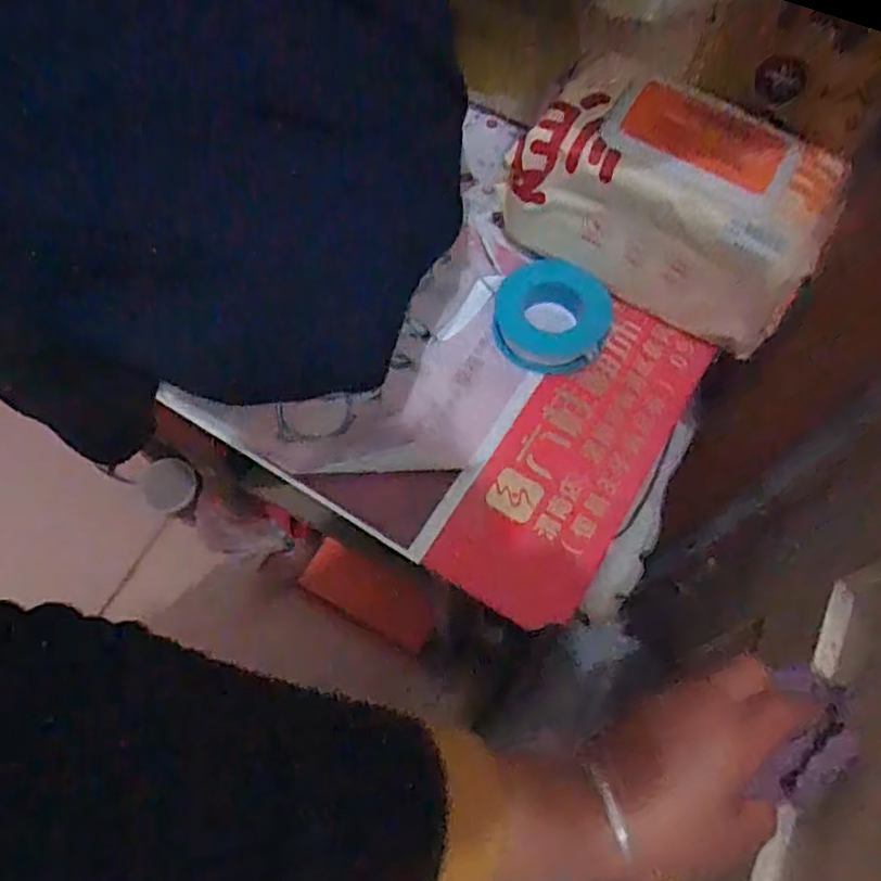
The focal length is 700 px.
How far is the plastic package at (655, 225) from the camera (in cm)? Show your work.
Opposite edges: (527, 131), (812, 273)
Real size ≈ 17.7 cm
Size in pixels = √((812 - 527)² + (273 - 131)²) = 318 px
Depth = focal length × real size / size in pixels = 700 × 17.7 / 318 = 39.0 cm
